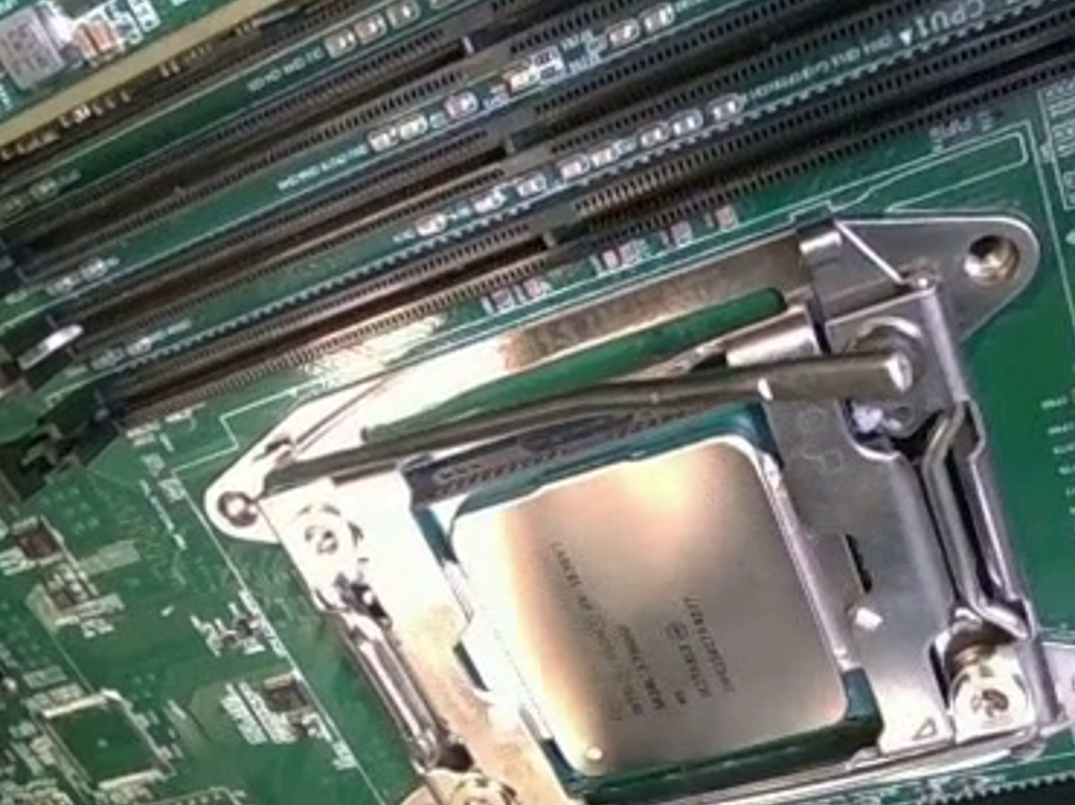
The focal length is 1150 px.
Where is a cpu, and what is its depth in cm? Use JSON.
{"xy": [663, 608], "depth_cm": 13.8}
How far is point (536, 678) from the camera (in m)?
0.147
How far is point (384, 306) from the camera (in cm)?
13.0
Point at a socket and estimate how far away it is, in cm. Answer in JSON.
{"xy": [936, 469], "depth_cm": 12.6}
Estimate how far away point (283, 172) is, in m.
0.124
